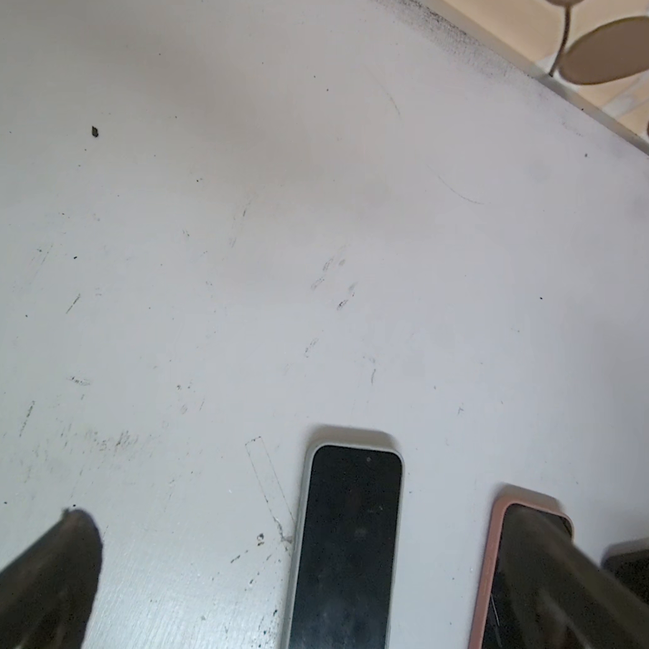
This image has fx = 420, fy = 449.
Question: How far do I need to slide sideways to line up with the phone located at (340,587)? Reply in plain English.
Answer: Estimate: 2.7cm to the right.

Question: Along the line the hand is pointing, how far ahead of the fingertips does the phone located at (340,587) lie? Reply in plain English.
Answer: Around 10.9cm forward.

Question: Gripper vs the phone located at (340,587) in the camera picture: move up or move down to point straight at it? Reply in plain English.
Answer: Shift down, then it points at the phone located at (340,587).

